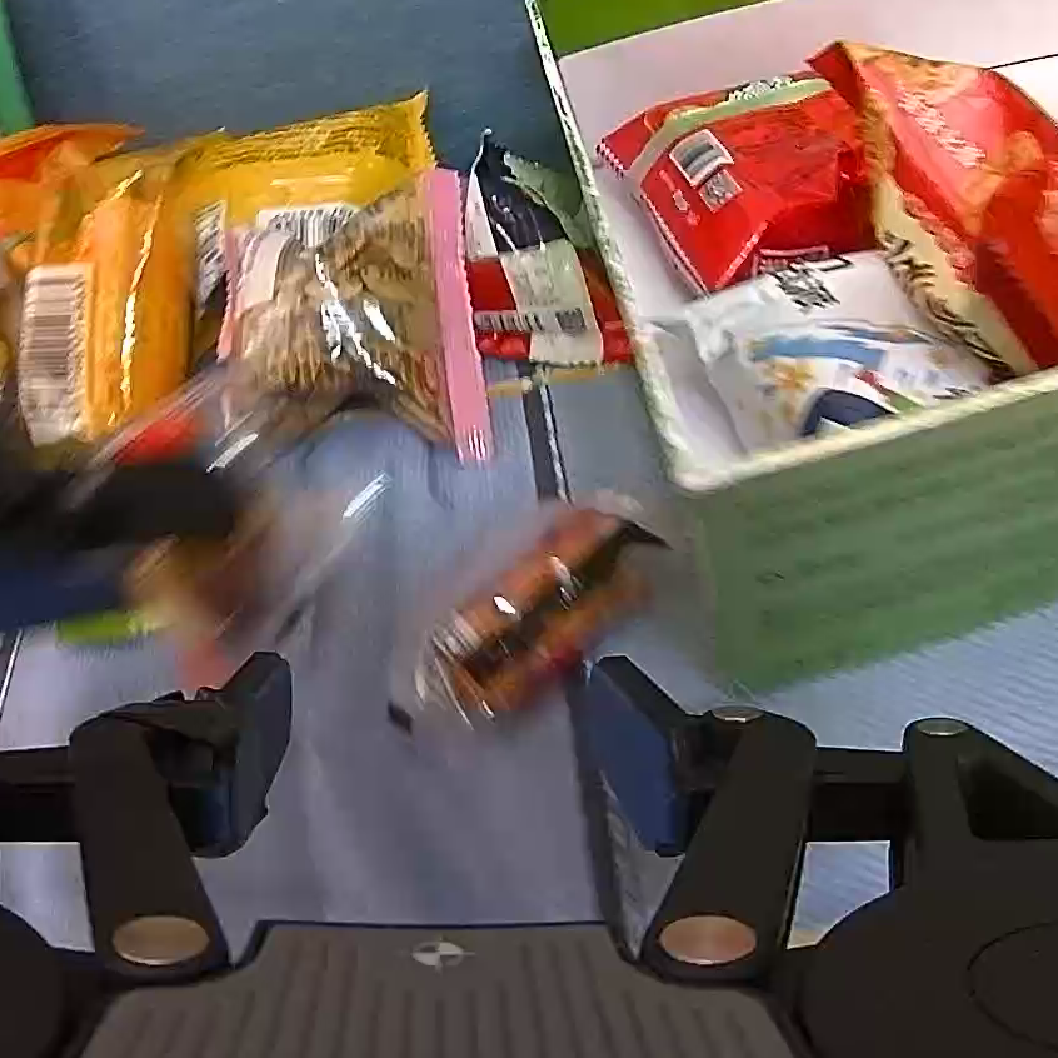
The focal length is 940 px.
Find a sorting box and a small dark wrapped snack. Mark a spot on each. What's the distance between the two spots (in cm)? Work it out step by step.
Sorting box: pixel (999, 507), depth ≈ 13.0 cm
Small dark wrapped snack: pixel (524, 619), depth ≈ 18.3 cm
Offset across the image ≈ 7.7 cm
Depth offset = 18.3 - 13.0 = 5.3 cm
Straight-line distance = √(offset across the image² + depth offset²) = √(7.7² + 5.3²) = 9.3 cm
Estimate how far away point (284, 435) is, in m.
0.248
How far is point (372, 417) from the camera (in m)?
0.252
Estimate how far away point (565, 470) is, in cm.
22.4
